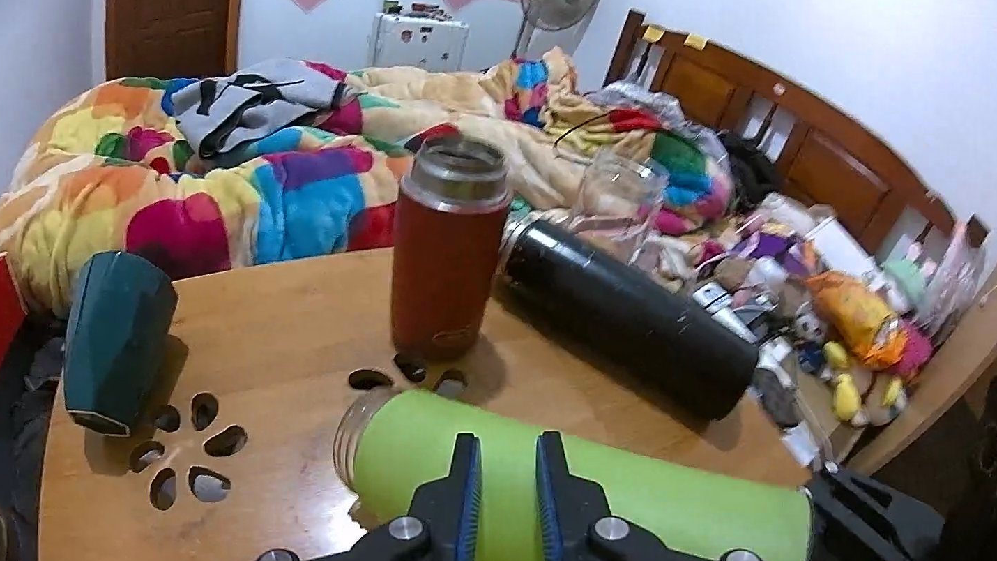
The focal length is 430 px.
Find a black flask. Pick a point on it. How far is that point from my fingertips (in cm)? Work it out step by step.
Where the fingertips would meet: pixel (509, 451), depth ≈ 13.1 cm
Black flask: pixel (629, 321), depth ≈ 27.4 cm
Ahead = object depth − fingertip depth = 27.4 − 13.1 = 14.3 cm
Right of the fingertips ≈ 7.9 cm
Down from the fingertips ≈ -4.7 cm
Total distance = √(ahead² + right² + down²) = √(14.3² + 7.9² + (-4.7)²) = 17.0 cm
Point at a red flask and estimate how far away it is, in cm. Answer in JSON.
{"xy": [445, 251], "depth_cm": 21.0}
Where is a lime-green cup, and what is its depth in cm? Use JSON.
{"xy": [673, 508], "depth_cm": 11.6}
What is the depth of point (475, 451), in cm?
12.0
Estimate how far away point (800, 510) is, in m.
0.106
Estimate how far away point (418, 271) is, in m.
0.221
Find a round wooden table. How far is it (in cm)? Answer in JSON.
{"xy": [246, 551], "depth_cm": 15.3}
